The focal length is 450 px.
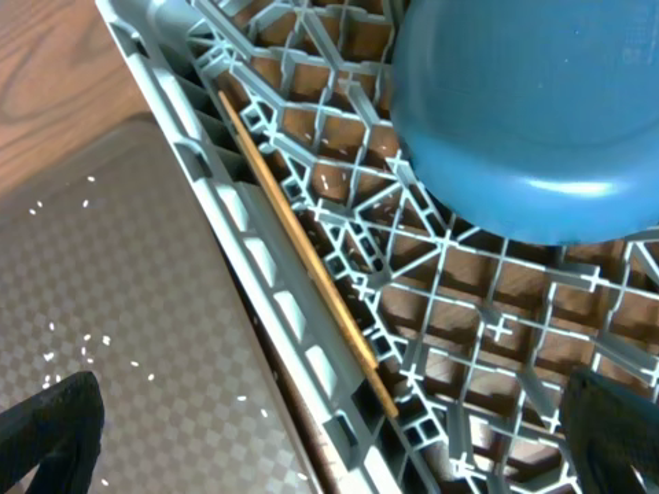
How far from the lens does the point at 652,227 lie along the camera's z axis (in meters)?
0.240

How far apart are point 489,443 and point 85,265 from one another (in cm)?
36.7

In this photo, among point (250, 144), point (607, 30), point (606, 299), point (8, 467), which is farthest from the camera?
point (250, 144)

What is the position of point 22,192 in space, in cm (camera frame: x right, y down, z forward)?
(-29.0, -5.1, 42.2)

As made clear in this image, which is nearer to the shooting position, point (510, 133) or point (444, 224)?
point (510, 133)

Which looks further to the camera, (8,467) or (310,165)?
(310,165)

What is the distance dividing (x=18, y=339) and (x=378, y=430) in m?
0.352

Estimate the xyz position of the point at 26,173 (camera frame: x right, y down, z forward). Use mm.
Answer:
(-289, -70, 426)

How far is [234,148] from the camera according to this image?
0.348 metres

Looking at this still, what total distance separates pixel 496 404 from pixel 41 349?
0.399 m

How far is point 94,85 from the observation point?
0.408 m

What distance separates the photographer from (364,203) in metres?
0.326

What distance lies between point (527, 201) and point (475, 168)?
0.102 feet

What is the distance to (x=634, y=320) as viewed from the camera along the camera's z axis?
0.961ft

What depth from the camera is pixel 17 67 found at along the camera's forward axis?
430mm

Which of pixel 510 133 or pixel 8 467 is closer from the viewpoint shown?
pixel 8 467

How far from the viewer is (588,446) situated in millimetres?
86

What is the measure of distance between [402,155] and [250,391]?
226 millimetres

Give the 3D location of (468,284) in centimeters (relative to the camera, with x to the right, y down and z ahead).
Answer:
(10.1, 2.7, 32.0)

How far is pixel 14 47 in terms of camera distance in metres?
0.431

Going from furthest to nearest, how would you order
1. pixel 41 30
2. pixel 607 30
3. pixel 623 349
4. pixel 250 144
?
pixel 41 30, pixel 250 144, pixel 623 349, pixel 607 30

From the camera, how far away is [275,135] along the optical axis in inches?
10.98

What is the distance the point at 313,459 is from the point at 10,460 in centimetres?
31.9
